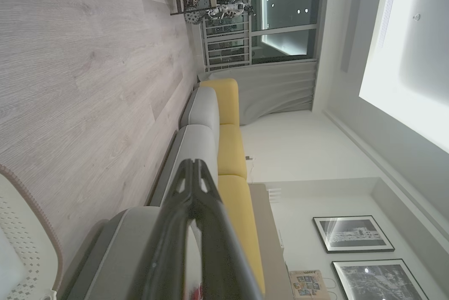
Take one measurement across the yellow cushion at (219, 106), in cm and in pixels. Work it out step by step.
Real span ≈ 67.3 cm
Opposite edges: (218, 79), (220, 124)
Span in the image = √((220 - 218)² + (124 - 79)²) = 45 px
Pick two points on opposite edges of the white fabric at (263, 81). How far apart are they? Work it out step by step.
Real span ≈ 91.7 cm
Opposite edges: (261, 64), (267, 113)
Span in the image = √((267 - 261)² + (113 - 64)²) = 49 px
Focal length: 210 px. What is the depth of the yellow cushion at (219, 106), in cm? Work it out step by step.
Depth = focal length × real span / span in the image = 210 × 67.3 / 45 = 314.1 cm
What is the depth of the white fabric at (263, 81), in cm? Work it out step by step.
Depth = focal length × real span / span in the image = 210 × 91.7 / 49 = 393.0 cm
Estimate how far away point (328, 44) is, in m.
3.499
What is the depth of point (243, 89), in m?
3.843
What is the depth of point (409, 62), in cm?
239.1
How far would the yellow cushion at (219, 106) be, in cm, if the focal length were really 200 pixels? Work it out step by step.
Depth = focal length × real span / span in the image = 200 × 67.3 / 45 = 299.1 cm
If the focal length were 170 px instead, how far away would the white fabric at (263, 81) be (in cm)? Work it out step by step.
Depth = focal length × real span / span in the image = 170 × 91.7 / 49 = 318.1 cm
